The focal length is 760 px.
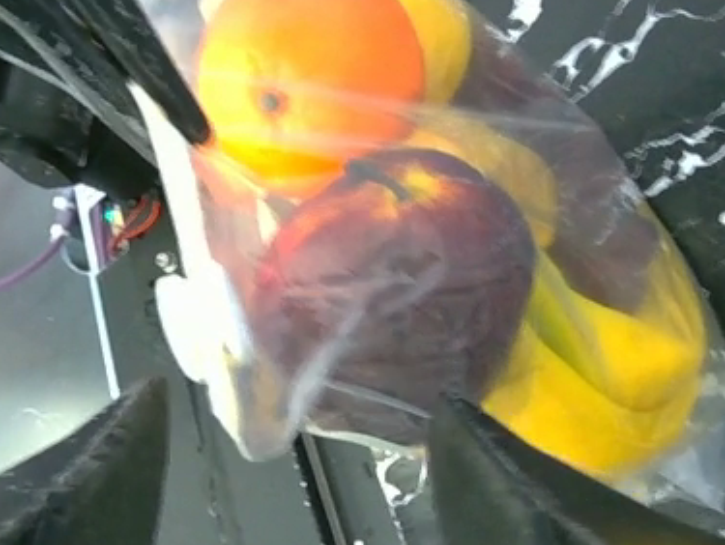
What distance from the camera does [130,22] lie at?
0.139 metres

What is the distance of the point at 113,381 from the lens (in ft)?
1.646

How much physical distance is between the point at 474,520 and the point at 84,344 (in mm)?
469

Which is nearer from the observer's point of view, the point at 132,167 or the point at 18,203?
the point at 132,167

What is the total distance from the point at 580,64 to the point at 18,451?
0.459 meters

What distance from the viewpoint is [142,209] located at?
1.683ft

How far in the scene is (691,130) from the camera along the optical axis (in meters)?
0.350

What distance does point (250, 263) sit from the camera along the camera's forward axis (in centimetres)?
14.7

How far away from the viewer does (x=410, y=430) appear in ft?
0.552

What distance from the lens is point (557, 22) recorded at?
0.399m

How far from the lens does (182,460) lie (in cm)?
45.1

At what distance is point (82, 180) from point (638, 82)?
1.063 ft

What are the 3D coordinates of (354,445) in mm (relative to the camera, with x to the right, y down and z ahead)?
(-5, 92, 399)

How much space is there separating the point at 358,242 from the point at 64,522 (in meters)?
0.090

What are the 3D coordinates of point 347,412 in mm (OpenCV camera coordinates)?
(-3, 29, 157)

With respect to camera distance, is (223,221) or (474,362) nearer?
(223,221)
